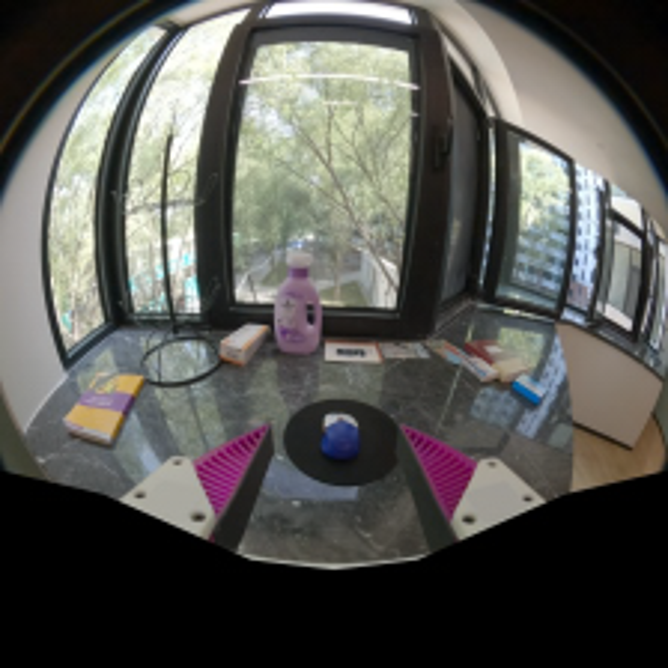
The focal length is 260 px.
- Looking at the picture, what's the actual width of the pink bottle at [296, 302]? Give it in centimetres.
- 10.9 centimetres
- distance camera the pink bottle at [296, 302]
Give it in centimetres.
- 65.7 centimetres
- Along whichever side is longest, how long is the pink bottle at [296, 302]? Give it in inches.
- 10.6 inches
